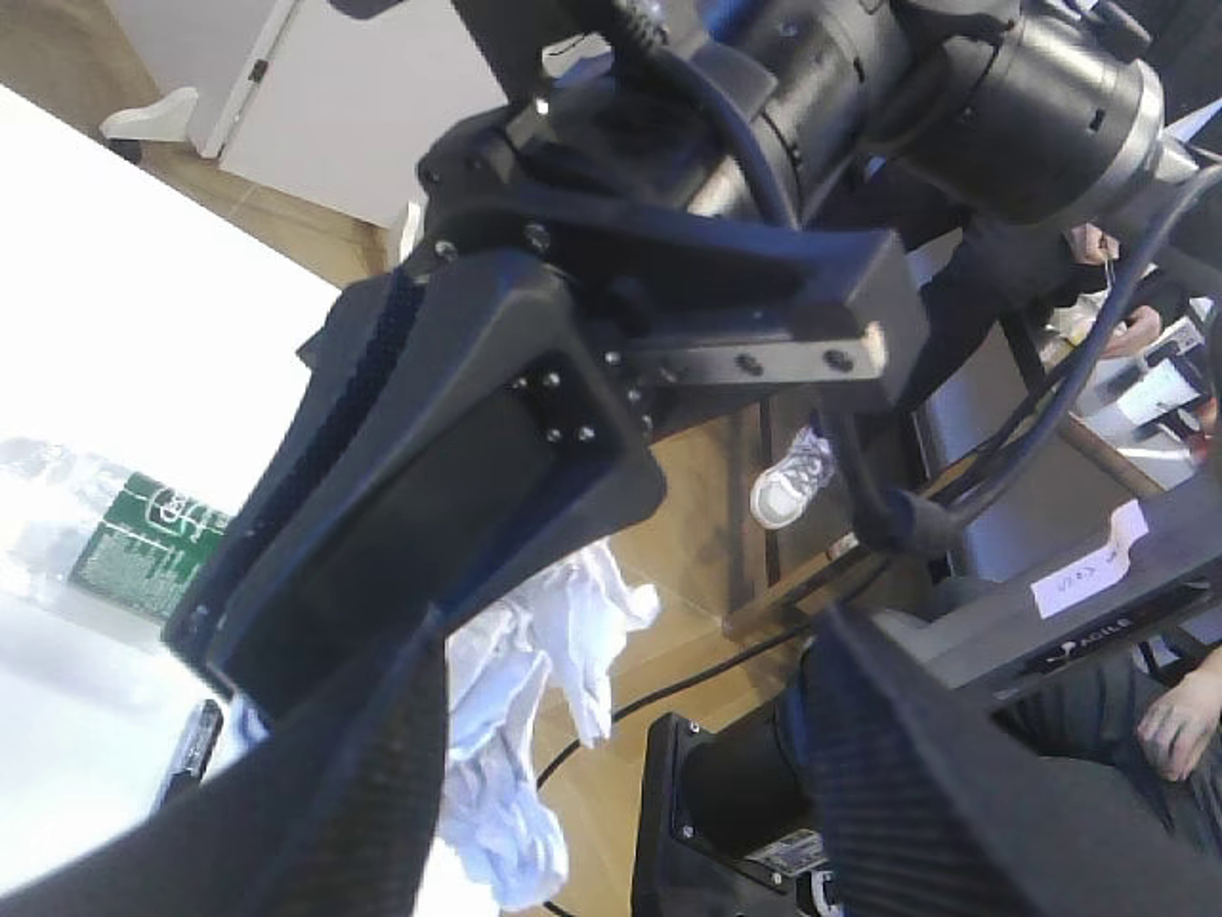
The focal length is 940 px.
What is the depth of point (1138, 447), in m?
1.710
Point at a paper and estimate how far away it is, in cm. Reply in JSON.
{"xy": [1083, 577], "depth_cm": 42.7}
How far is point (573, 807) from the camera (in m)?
1.499
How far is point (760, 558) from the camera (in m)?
2.241
